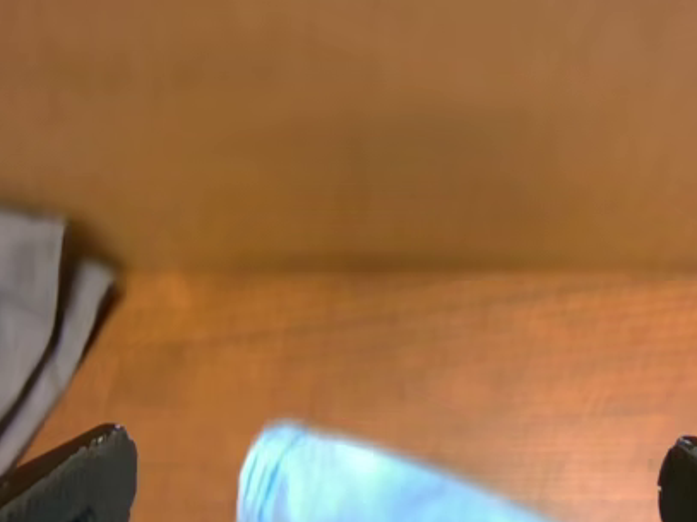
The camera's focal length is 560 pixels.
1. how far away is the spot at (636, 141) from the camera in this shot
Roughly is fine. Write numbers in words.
Twenty-two centimetres.
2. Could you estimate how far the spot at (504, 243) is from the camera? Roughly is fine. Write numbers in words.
Twenty-eight centimetres.
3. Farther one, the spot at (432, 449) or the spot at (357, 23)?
The spot at (432, 449).
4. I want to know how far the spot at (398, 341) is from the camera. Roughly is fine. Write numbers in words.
Twenty-eight centimetres.
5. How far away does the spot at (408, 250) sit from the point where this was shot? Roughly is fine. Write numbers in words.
Thirty centimetres.
